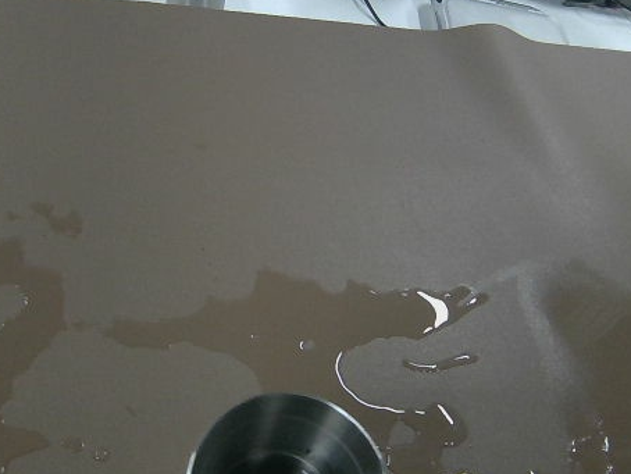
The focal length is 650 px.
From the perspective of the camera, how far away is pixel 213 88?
425 millimetres

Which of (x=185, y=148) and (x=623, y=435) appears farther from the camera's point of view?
(x=185, y=148)

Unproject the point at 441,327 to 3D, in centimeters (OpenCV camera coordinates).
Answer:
(6.5, 4.7, 33.7)

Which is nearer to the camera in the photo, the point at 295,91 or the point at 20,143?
the point at 20,143

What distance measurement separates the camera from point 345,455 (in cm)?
16.7

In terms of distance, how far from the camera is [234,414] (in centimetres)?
15.9

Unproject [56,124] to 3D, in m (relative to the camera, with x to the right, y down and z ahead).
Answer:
(-0.151, -0.066, 0.372)

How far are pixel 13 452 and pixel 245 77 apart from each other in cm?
28.1

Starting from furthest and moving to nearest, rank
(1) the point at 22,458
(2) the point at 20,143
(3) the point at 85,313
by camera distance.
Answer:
(2) the point at 20,143 > (3) the point at 85,313 > (1) the point at 22,458

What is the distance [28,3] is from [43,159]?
0.16 metres

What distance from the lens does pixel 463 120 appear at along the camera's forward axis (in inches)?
18.17

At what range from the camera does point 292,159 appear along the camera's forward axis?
39.6cm

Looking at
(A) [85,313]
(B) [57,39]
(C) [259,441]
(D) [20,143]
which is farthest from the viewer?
(B) [57,39]

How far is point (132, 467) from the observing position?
0.840ft

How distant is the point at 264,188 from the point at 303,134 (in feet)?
0.19

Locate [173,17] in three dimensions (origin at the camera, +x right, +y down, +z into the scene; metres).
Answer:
(-0.104, -0.160, 0.468)

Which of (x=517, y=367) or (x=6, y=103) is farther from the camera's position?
(x=6, y=103)

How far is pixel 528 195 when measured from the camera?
1.387 feet

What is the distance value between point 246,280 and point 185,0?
38.1cm

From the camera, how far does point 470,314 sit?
346 millimetres

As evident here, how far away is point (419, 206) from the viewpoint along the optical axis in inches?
15.49

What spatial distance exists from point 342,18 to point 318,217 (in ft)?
1.39

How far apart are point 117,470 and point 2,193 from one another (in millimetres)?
162
